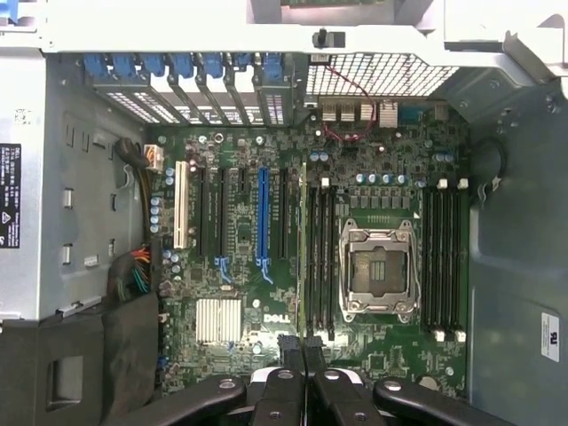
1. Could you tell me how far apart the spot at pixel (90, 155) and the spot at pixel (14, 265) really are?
94 mm
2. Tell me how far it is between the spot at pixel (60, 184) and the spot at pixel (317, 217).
219 mm
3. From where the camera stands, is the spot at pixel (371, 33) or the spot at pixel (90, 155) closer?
the spot at pixel (371, 33)
